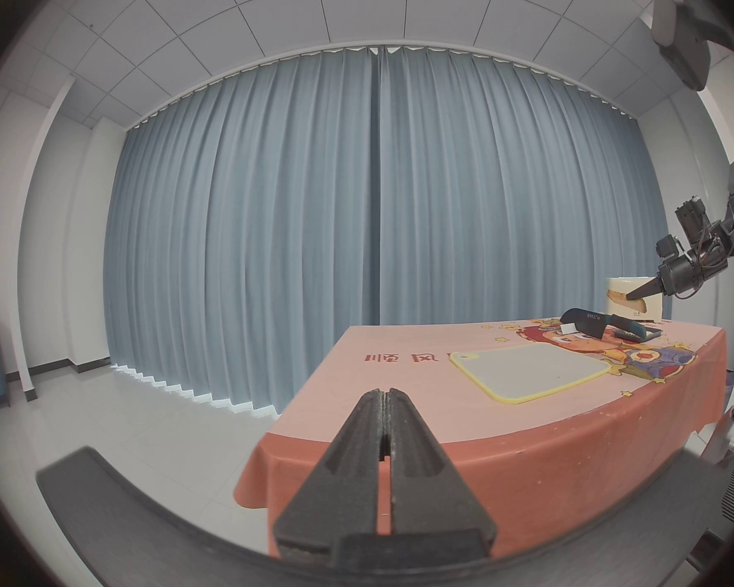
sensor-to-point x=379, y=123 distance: 114 cm
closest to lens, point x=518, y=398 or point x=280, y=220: point x=518, y=398
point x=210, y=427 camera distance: 109 cm
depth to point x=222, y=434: 106 cm
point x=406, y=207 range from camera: 119 cm
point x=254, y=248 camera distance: 130 cm
